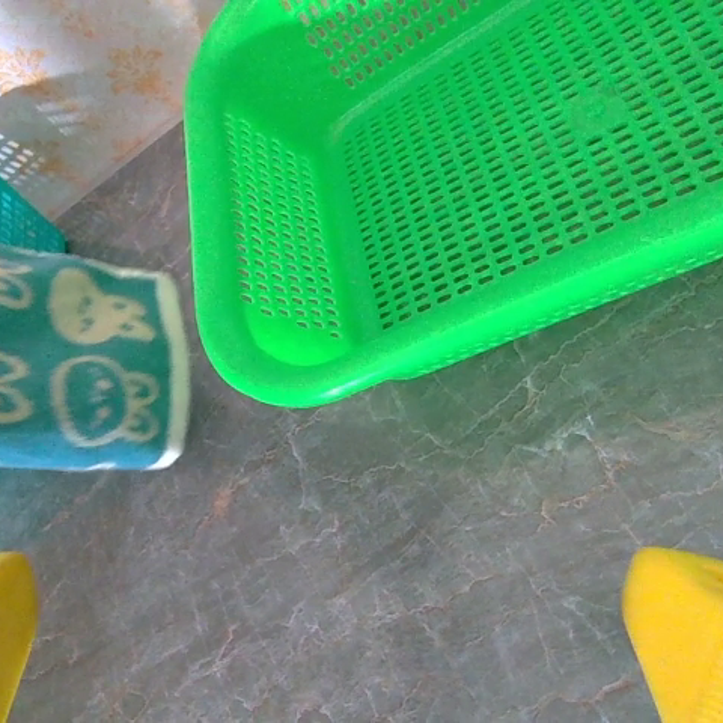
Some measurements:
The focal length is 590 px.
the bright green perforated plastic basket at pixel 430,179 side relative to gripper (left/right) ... Right
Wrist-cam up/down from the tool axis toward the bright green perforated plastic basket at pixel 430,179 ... Up
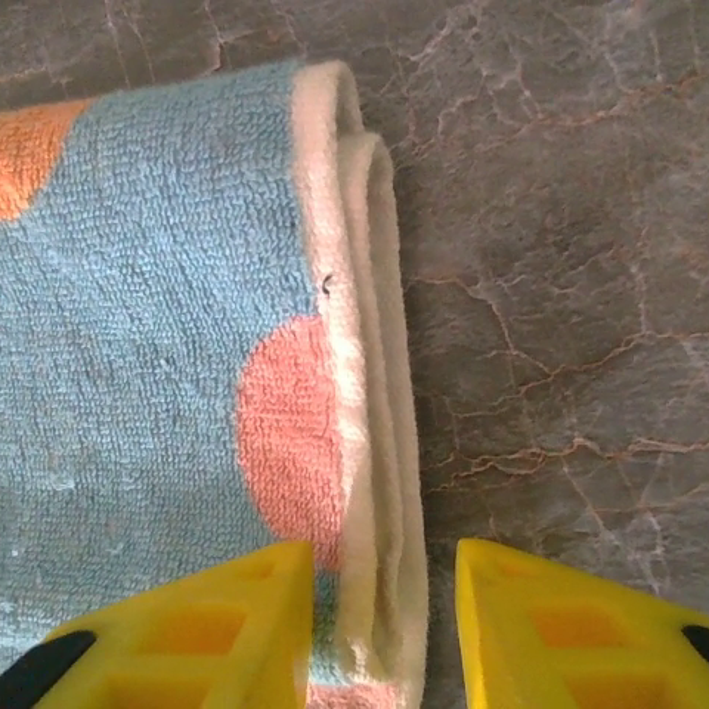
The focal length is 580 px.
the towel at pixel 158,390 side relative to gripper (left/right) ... Left
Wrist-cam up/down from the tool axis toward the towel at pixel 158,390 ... Up
